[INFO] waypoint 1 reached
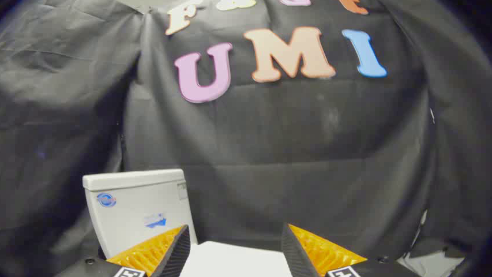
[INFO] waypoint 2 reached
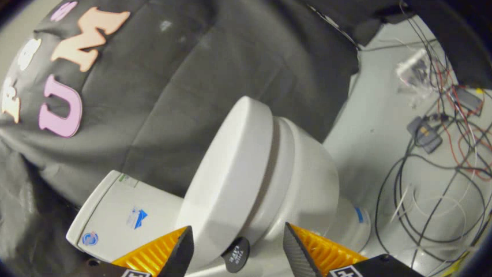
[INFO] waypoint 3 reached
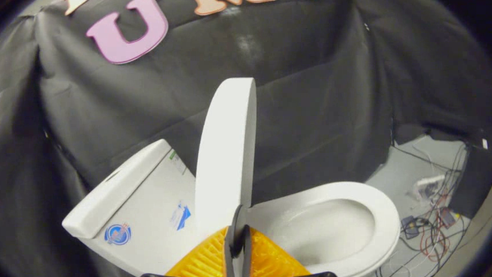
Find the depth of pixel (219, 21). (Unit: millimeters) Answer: 554 mm.
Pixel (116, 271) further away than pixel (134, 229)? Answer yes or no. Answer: yes
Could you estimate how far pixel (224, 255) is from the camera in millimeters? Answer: It's about 88 mm away.
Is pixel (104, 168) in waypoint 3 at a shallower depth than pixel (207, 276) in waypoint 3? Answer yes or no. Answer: no
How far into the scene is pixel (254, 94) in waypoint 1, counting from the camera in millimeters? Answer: Its depth is about 777 mm.
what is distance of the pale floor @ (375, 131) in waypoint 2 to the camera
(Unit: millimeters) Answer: That's 537 mm.
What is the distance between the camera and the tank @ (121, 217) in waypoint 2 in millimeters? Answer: Approximately 388 mm.
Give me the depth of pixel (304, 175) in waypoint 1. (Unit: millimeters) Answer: I'd estimate 714 mm.
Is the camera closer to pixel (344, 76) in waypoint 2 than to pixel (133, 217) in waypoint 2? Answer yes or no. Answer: no
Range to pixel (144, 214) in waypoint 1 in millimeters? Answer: Roughly 447 mm from the viewpoint.
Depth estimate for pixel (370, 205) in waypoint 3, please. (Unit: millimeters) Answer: Roughly 332 mm from the viewpoint.
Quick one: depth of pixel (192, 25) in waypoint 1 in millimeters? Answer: Its depth is about 882 mm.
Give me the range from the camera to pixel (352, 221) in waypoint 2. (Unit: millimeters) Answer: 319 mm, roughly.
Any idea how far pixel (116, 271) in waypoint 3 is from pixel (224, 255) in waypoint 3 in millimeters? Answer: Around 556 mm.
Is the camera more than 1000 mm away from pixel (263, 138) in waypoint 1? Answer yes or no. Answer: no
